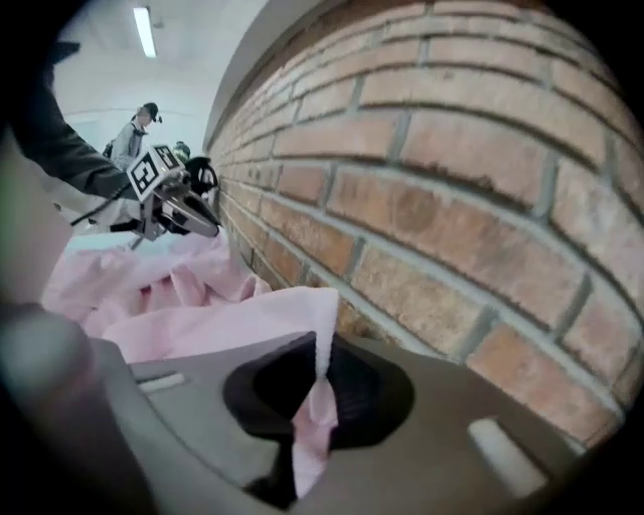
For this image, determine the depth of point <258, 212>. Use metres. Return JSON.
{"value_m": 0.298}
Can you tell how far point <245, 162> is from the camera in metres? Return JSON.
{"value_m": 0.365}
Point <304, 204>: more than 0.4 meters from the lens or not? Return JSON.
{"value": false}
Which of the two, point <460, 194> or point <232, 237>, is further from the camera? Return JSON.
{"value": "point <232, 237>"}
